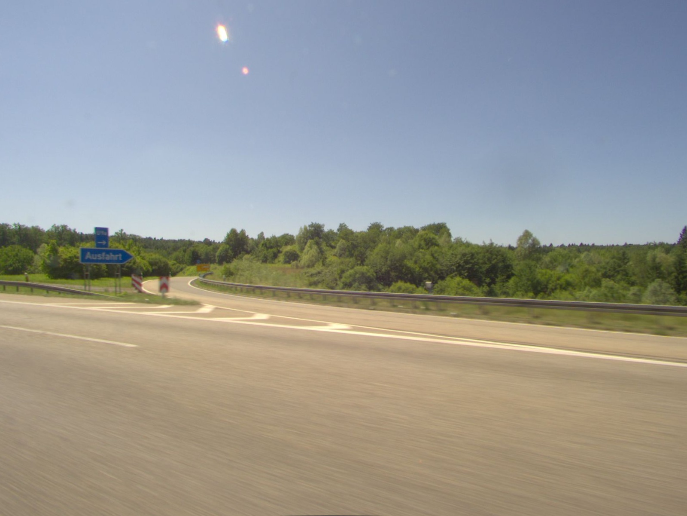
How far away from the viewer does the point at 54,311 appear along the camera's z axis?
1438 centimetres

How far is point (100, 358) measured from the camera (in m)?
6.96

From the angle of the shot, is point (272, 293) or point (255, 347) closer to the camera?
point (255, 347)

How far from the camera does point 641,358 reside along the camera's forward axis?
770 centimetres

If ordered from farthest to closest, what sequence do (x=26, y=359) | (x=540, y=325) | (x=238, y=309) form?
(x=238, y=309)
(x=540, y=325)
(x=26, y=359)

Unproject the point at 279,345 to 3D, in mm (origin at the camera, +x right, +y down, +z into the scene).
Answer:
(-1298, 1678, 8398)

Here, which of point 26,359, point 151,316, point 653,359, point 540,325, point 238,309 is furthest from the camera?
point 238,309

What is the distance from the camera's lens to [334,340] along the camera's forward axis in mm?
8882

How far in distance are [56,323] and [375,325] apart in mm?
8735

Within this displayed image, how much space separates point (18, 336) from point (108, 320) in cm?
289

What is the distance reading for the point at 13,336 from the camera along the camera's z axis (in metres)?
9.03

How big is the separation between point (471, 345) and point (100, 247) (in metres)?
25.1

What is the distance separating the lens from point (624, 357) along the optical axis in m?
7.65

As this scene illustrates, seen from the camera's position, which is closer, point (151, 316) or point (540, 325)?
point (151, 316)

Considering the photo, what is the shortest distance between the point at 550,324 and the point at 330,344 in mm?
9741

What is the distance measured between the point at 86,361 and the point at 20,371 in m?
0.87

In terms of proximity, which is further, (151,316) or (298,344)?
(151,316)

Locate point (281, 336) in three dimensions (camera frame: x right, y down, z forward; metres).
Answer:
(-1.40, 1.71, 9.44)

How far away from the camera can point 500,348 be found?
27.7 ft

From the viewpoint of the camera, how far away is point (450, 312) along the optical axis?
1746cm

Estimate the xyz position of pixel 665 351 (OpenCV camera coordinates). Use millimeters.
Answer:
(6385, 1794, 8540)

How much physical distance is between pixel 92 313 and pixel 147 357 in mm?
8295

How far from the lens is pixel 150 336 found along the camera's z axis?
9.16 metres
